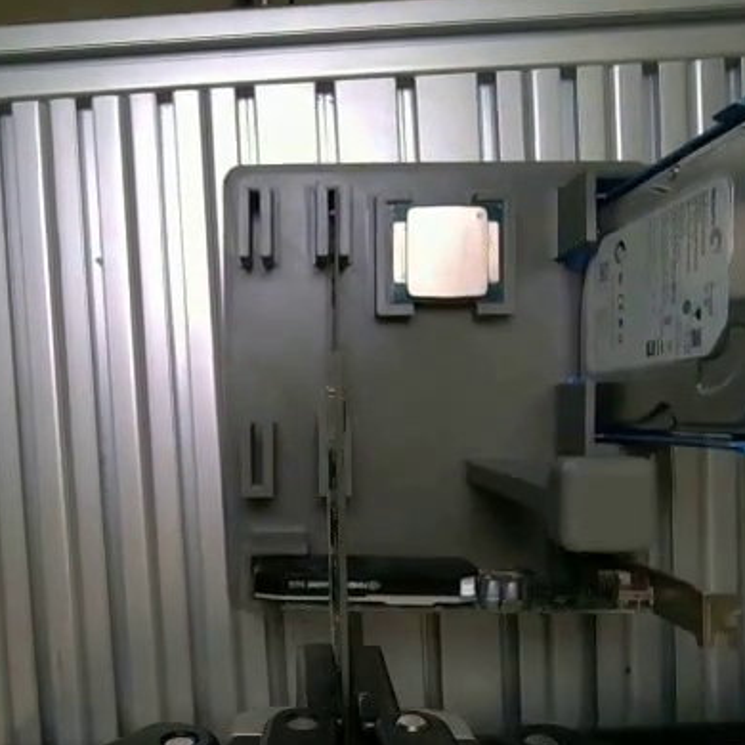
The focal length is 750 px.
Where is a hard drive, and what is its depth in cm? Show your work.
Position in the image: (713, 279)
Opposite edges: (712, 433), (719, 137)
Apparent size = √((719 − 712)² + (433 − 137)²) = 296 px
True size ≈ 9.8 cm
Depth = focal length × true size ÷ apparent size = 750 × 9.8 ÷ 296 = 24.8 cm
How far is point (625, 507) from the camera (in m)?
0.23
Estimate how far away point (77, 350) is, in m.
0.38
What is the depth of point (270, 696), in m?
0.39
